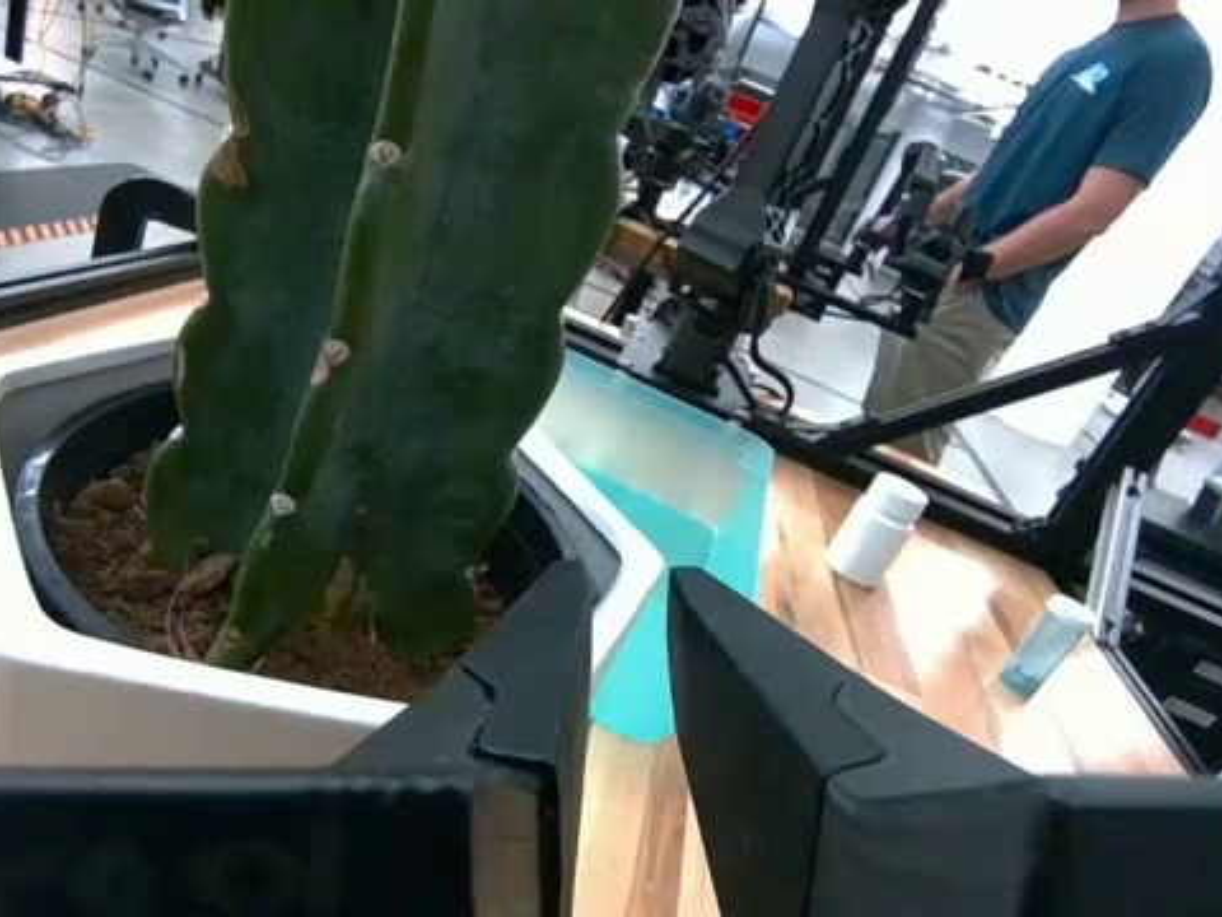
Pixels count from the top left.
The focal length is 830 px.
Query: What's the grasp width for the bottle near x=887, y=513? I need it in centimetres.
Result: 4.1
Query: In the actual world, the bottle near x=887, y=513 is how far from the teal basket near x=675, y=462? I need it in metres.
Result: 0.149
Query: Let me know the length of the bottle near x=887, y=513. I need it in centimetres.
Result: 8.0
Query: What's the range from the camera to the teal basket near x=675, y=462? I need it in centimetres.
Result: 60.2
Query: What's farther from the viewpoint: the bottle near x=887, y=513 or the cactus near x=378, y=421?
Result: bottle
